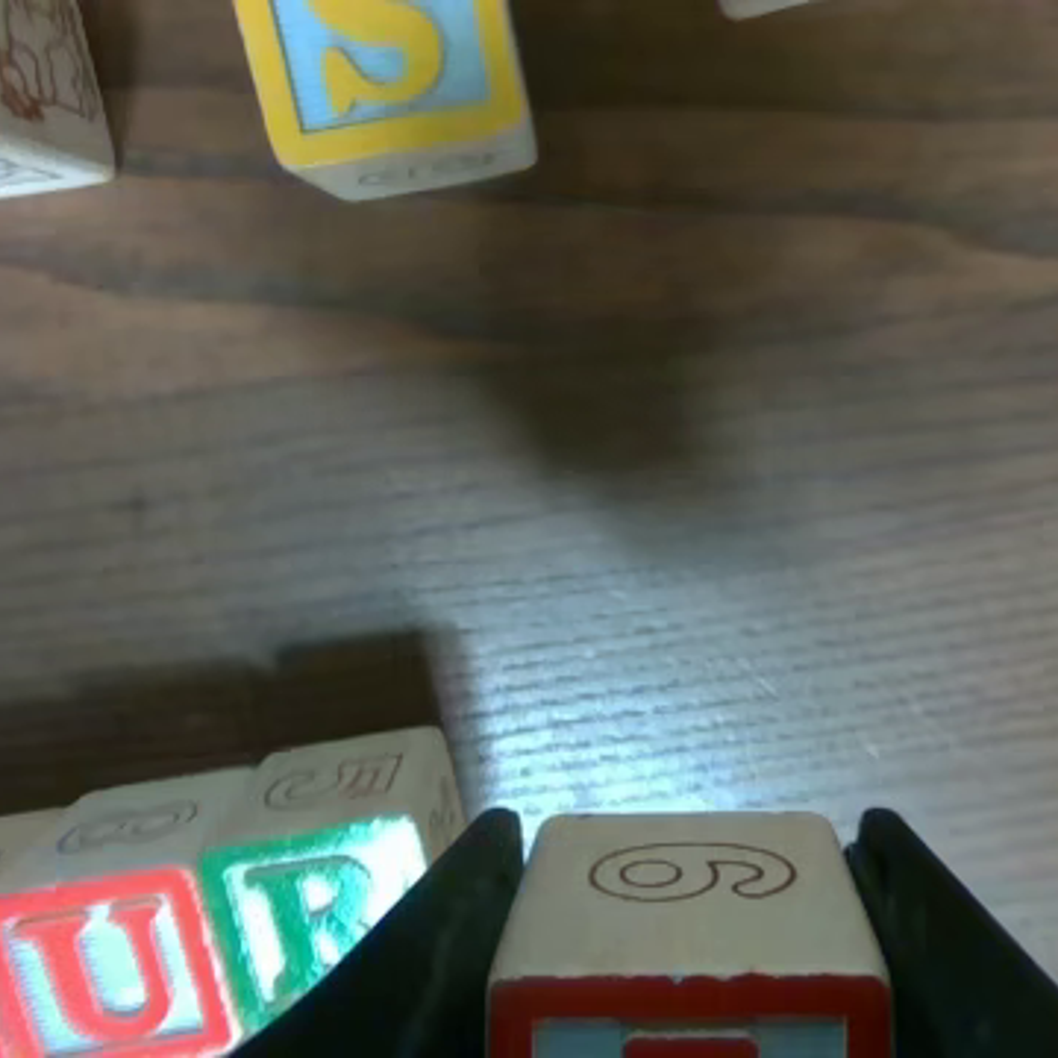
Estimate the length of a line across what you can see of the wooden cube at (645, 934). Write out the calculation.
Physical size ≈ 2.9 cm
Edge pixels: (501, 934), (874, 934)
Apparent size = 874 - 501 = 373 px
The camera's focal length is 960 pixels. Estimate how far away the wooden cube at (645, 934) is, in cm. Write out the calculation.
Depth = focal length * physical size / apparent size = 960 * 2.9 / 373 = 7.5 cm
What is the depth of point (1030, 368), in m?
0.154
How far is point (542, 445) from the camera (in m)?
0.150
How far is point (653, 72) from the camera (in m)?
0.140
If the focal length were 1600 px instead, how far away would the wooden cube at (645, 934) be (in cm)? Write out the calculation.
Depth = focal length * physical size / apparent size = 1600 * 2.9 / 373 = 12.4 cm
